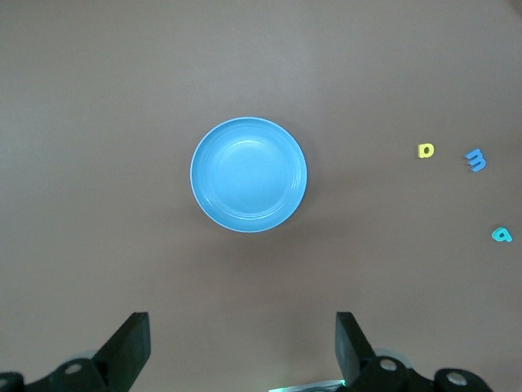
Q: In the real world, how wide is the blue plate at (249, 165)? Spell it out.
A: Eight inches.
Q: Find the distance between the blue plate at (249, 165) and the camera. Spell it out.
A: Twenty-two inches.
